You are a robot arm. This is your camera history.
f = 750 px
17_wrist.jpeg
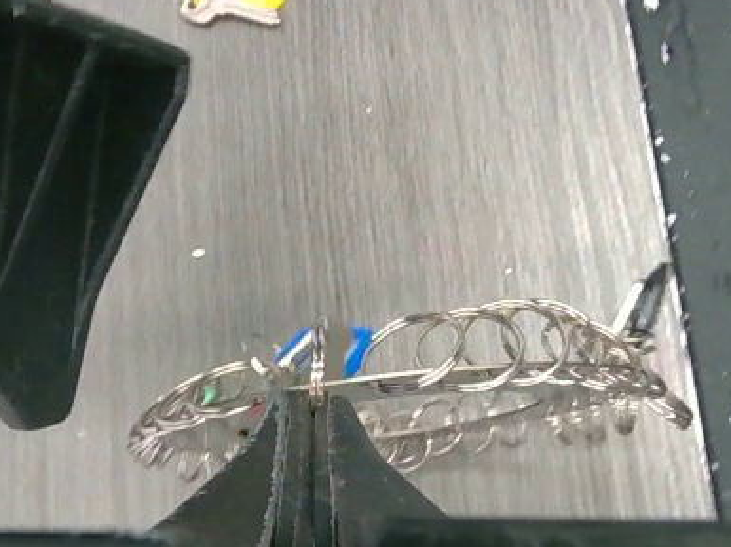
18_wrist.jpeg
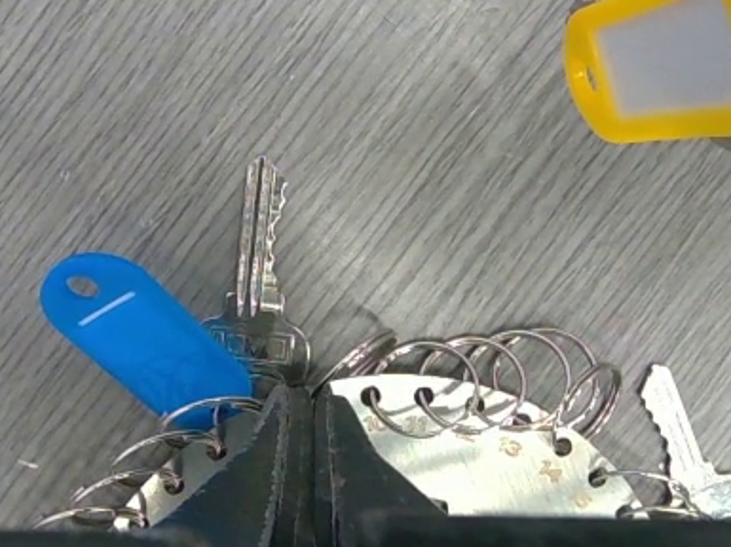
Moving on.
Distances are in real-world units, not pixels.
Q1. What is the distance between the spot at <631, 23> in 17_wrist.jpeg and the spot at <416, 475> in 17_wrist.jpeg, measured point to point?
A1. 19.4 centimetres

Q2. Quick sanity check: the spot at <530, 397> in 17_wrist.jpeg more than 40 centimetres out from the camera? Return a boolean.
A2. False

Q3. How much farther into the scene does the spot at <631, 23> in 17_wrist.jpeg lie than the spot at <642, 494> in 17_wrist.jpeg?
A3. 4.4 centimetres

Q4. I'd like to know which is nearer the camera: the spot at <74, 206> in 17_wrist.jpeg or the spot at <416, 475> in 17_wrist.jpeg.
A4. The spot at <74, 206> in 17_wrist.jpeg

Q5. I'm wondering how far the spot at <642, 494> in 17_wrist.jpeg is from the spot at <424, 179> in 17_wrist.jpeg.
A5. 14.4 centimetres

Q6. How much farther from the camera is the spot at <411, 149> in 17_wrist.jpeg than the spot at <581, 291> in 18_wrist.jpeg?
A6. 14.4 centimetres

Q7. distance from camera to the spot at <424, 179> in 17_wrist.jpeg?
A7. 30.7 centimetres

